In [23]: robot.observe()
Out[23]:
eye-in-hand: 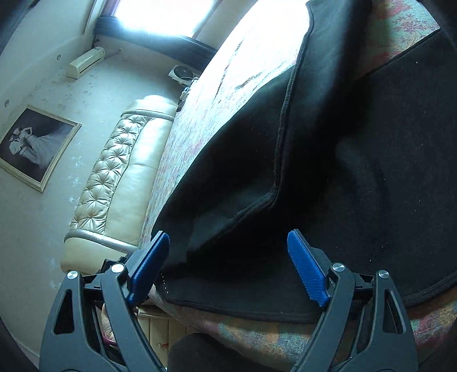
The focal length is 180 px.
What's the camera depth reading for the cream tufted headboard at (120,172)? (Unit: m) 1.16 m.
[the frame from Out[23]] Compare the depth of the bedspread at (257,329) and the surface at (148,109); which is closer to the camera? The bedspread at (257,329).
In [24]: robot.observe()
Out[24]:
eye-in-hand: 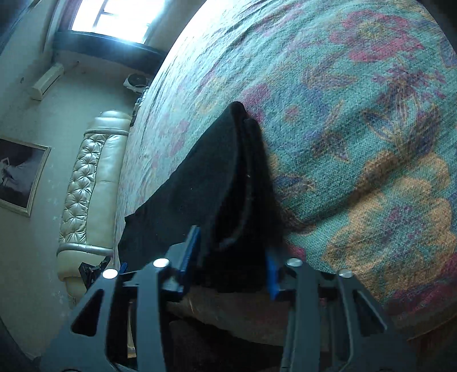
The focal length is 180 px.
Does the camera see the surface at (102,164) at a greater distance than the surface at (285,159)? Yes.
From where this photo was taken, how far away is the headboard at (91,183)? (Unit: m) 1.27 m.
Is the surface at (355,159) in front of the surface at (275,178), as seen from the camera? Yes.
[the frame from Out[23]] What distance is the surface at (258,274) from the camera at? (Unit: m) 0.14 m.
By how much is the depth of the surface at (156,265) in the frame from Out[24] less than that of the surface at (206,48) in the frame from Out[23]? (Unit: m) 2.04 m.
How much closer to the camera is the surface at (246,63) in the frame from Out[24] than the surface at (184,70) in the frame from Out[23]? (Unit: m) 2.06 m.
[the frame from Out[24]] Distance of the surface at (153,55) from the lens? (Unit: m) 2.05 m.
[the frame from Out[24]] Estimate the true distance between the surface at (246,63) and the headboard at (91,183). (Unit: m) 1.69 m.
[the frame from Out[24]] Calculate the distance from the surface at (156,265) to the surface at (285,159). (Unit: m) 0.11 m.
